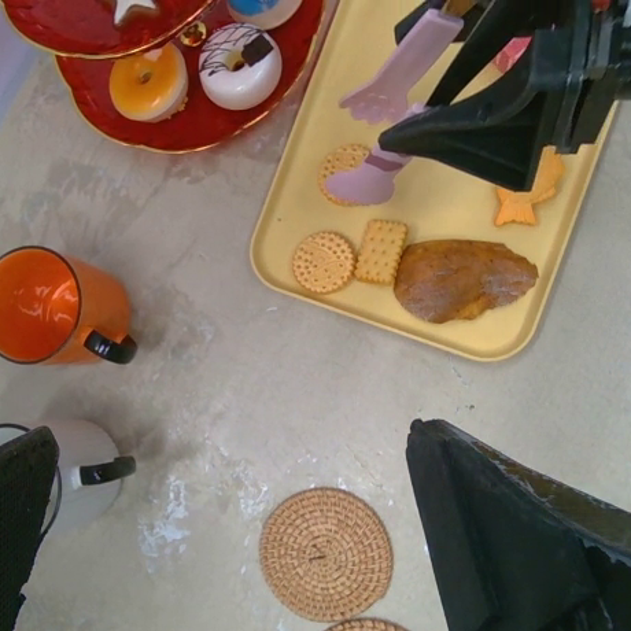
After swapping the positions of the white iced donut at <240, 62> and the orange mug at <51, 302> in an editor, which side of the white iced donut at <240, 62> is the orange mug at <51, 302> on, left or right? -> right
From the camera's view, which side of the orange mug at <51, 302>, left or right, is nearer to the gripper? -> right
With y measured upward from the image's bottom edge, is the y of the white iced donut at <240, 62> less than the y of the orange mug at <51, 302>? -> no
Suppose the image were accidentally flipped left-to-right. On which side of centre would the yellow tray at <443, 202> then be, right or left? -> left
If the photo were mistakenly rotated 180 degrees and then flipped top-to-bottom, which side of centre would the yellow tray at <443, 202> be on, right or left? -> left
